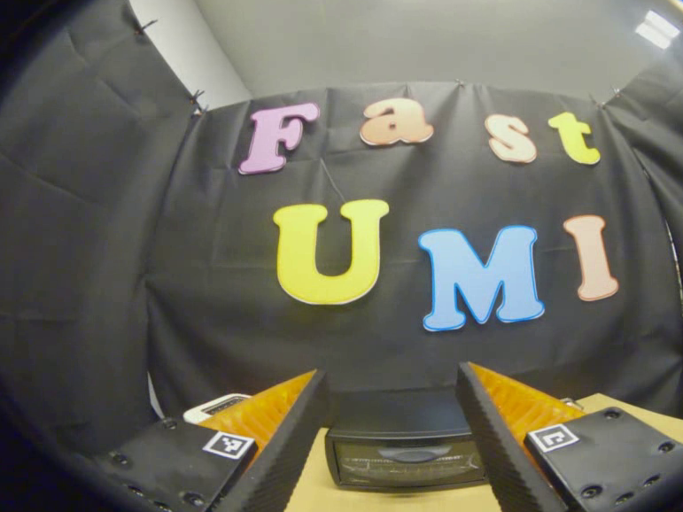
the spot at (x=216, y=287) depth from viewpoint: 83.3cm
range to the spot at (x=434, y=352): 69.2cm
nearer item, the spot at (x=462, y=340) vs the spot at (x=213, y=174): the spot at (x=462, y=340)
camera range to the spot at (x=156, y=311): 80.7cm
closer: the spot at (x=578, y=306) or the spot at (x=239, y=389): the spot at (x=578, y=306)
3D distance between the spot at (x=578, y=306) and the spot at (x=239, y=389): 108.0cm
